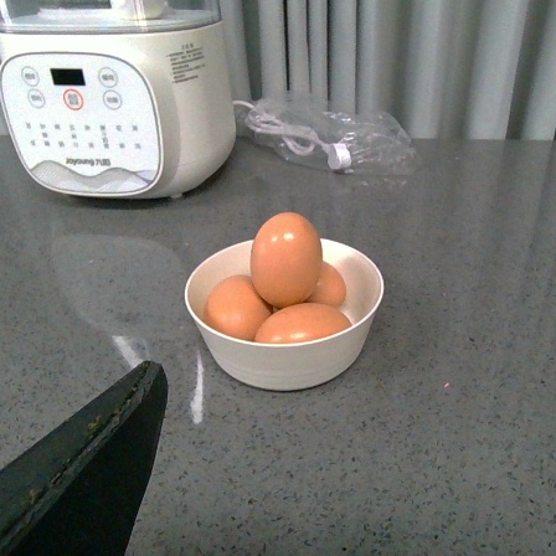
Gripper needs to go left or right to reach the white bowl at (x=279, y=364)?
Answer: Left
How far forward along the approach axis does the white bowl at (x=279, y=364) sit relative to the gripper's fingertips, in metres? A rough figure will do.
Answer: 0.12 m
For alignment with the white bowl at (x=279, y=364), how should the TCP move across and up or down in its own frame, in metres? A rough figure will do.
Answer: Left by 0.03 m / down by 0.10 m
